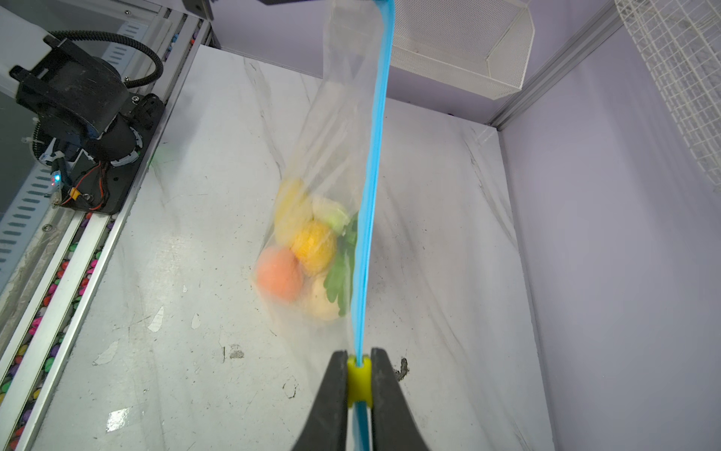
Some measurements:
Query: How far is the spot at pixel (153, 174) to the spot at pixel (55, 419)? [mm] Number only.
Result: 297
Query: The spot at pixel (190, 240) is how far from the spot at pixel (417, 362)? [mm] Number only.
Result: 393
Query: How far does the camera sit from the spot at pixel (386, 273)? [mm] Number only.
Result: 443
